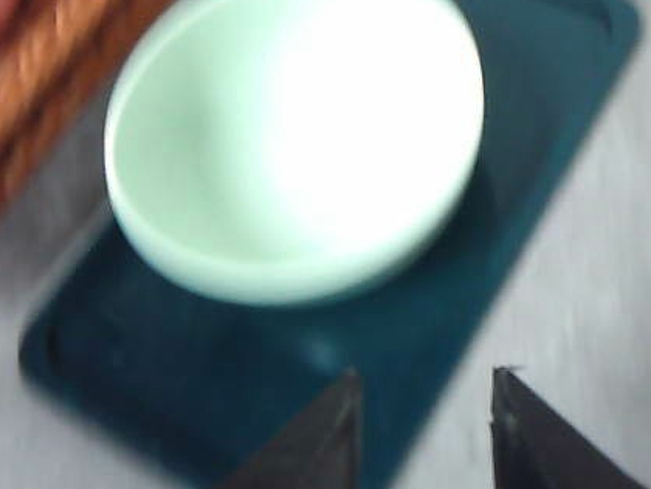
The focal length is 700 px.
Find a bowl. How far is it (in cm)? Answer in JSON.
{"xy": [292, 132], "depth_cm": 29.0}
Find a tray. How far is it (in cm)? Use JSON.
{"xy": [196, 378], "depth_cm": 27.0}
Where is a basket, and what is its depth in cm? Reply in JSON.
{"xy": [78, 25], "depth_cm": 27.5}
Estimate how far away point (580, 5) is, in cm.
30.9
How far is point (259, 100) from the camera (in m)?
0.284
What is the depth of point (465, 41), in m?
0.237
